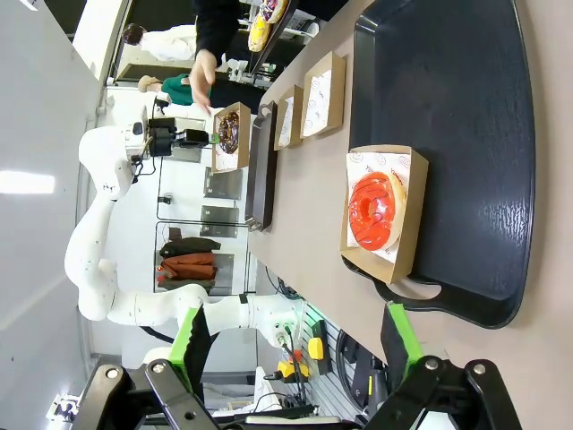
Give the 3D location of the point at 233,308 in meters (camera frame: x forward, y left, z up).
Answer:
(1.019, 0.175, -0.278)

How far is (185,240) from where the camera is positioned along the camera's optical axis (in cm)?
398.8

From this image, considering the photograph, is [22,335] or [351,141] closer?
[351,141]

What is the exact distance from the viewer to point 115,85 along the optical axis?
3662 millimetres

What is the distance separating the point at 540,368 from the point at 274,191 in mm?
799

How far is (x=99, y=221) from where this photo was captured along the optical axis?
2.278 feet

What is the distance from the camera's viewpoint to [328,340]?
0.841 metres

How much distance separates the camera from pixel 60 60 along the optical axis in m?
2.172

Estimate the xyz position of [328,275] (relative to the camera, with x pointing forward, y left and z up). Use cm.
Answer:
(55.7, -7.1, -9.1)

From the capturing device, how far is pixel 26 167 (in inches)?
77.98

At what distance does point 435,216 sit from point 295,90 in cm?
50.8

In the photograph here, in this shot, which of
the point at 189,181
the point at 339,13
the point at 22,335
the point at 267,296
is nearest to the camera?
the point at 339,13

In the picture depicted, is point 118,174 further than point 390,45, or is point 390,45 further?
point 118,174

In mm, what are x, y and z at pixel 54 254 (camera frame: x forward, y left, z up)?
(2629, 2309, -317)

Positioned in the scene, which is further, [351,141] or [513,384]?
[351,141]

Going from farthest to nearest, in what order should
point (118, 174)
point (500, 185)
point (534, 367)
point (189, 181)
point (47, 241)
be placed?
1. point (189, 181)
2. point (47, 241)
3. point (118, 174)
4. point (500, 185)
5. point (534, 367)

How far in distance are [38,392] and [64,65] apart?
3017mm

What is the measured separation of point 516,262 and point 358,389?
21.97 inches

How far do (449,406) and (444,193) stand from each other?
25.7 cm

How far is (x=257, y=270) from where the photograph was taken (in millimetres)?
4305

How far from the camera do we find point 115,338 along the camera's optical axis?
3.712m

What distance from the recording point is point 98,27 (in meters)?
2.926

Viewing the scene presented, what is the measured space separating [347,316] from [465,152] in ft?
0.994
